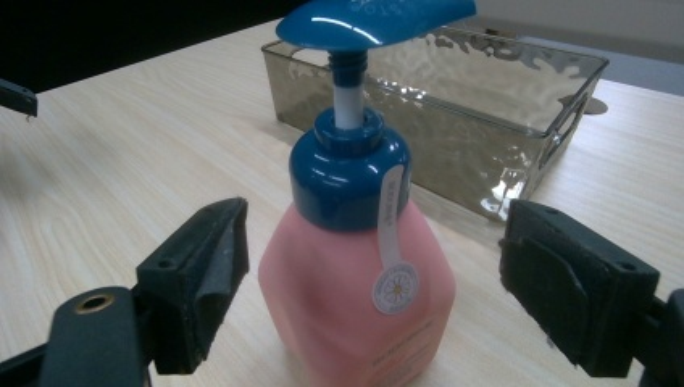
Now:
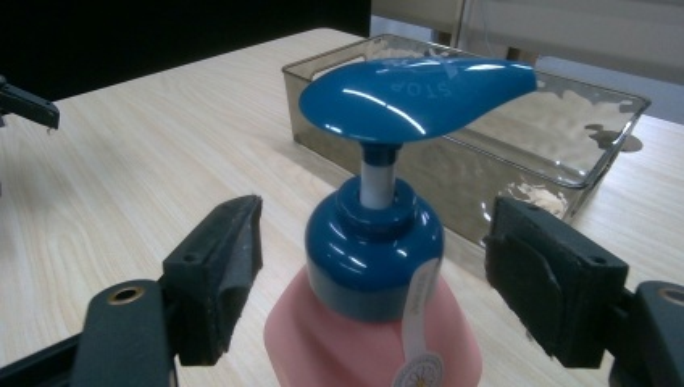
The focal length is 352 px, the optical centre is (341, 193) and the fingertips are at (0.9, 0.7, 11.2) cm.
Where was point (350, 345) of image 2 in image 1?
[335, 258]
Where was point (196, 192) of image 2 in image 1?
[184, 172]
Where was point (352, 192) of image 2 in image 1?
[327, 119]
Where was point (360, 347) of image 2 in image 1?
[343, 258]
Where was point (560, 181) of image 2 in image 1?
[523, 132]
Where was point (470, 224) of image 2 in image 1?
[447, 184]
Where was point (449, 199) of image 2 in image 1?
[427, 161]
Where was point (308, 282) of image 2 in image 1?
[295, 211]
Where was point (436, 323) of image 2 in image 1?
[409, 239]
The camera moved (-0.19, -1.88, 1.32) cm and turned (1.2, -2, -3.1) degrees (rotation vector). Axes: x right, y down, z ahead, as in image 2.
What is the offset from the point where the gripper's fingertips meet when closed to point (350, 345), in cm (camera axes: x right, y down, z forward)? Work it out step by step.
In image 1: (335, 258)
Lens distortion: small
Without the rotation = (335, 258) rotated by (-1.2, 2, 3.1) degrees = (344, 266)
Disparity in y = 266 − 345 = -79 px
Pixels from centre = 266 − 193 = 73 px
Depth = (focal length × move down − pixels from centre × move ahead) / disparity = (352 × (-1.88) − 73 × 1.32) / (-79) = (-661.76 − 96.36) / (-79) = -758.12 / (-79) = 9.6 cm
Right of the camera = (x − centre x) × depth / focal length = (350 − 341) × 9.6 / 352 = 0.2 cm
Down from the camera = (y − centre y) × depth / focal length = (345 − 193) × 9.6 / 352 = 4.1 cm
From the fingertips = (right, down, depth) − fingertips = (0.2, 4.1, 9.6) − (0.9, 0.7, 11.2) = (-0.7, 3.4, -1.6) cm
Between the fingers? no
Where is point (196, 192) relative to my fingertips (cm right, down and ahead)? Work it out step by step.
In image 1: (184, 172)
Lens distortion: small
Without the rotation = (184, 172) rotated by (-1.2, 2, 3.1) degrees = (200, 172)
Disparity in y = 172 − 192 = -20 px
Pixels from centre = 172 − 193 = -21 px
Depth = (focal length × move down − pixels from centre × move ahead) / disparity = (352 × (-1.88) − (-21) × 1.32) / (-20) = (-661.76 − (-27.72)) / (-20) = -634.04 / (-20) = 31.7 cm
Right of the camera = (x − centre x) × depth / focal length = (196 − 341) × 31.7 / 352 = -13.1 cm
Down from the camera = (y − centre y) × depth / focal length = (192 − 193) × 31.7 / 352 = -0.1 cm
From the fingertips = (right, down, depth) − fingertips = (-13.1, -0.1, 31.7) − (0.9, 0.7, 11.2) = (-14.0, -0.8, 20.5) cm
Between the fingers? no
